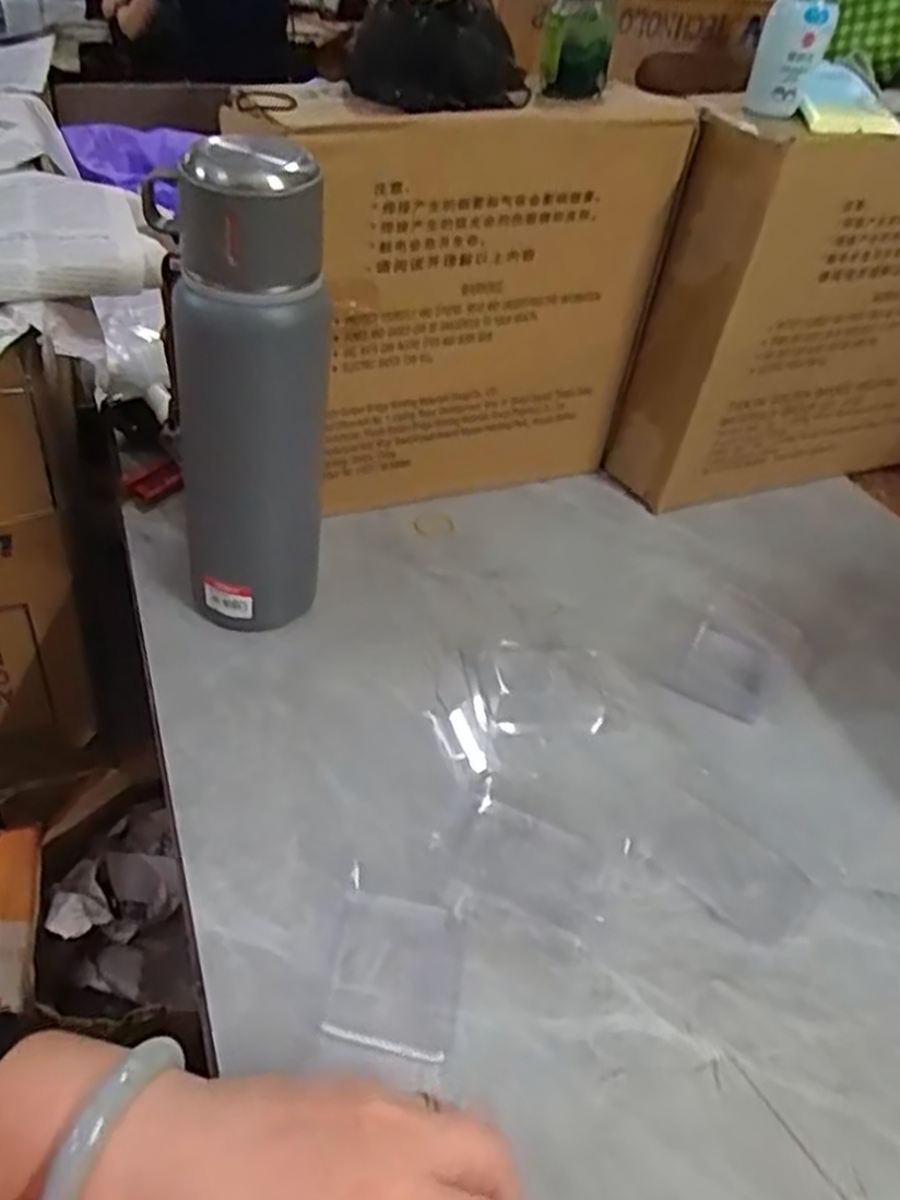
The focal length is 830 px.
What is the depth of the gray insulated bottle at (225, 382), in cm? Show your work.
Opposite edges: (228, 136), (263, 630)
Physical size ≈ 27.2 cm
Size in pixels = √((263 − 228)² + (630 − 136)²) = 495 px
Distance from the camera = focal length × physical size / size in pixels = 830 × 27.2 / 495 = 45.6 cm
